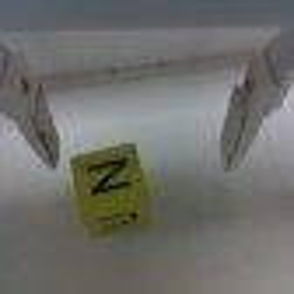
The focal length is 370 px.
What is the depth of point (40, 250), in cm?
20.0
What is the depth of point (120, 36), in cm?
23.3
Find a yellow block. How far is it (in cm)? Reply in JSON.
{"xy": [113, 190], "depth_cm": 17.8}
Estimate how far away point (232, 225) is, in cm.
20.4
